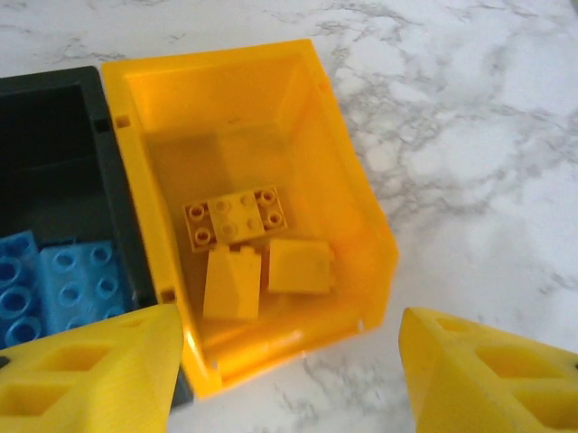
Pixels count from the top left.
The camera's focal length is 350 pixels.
What's the left/right, up/down, in/out move that gets the jaws onto the black bin near (x=54, y=126)? I need it in cm.
13.4 centimetres left, 1.9 centimetres up and 12.4 centimetres forward
How far do I need to slide sideways to line up with the yellow bin near (x=361, y=225)? I need it in cm.
3.9 centimetres right
please estimate depth for the yellow bin near (x=361, y=225)
I need it in cm.
20.0 centimetres
